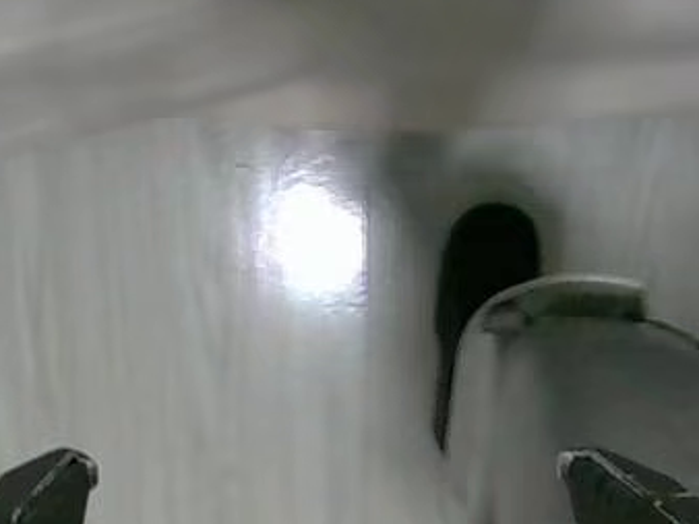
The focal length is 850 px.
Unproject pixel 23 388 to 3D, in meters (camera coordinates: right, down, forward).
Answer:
(-0.257, 0.099, 0.638)

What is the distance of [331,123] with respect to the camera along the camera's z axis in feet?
1.968

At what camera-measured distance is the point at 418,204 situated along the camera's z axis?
2.009ft

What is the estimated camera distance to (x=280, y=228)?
62.0 cm

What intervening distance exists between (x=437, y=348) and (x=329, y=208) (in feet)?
0.427

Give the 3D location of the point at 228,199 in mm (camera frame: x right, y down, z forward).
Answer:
(-88, -44, 612)

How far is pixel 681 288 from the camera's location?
0.611 metres

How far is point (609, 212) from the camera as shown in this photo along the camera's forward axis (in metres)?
0.604

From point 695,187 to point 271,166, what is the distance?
29.2cm

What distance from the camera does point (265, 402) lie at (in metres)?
0.636

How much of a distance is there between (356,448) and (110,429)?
194mm

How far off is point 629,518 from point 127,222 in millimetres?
561

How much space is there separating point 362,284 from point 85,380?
0.750 feet

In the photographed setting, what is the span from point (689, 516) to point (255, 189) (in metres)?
0.539

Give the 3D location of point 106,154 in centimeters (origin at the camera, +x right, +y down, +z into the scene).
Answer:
(-17.8, -7.8, 61.2)

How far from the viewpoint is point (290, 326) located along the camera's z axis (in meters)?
0.626

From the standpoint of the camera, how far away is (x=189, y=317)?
62.9 centimetres

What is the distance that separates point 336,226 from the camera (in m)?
0.619
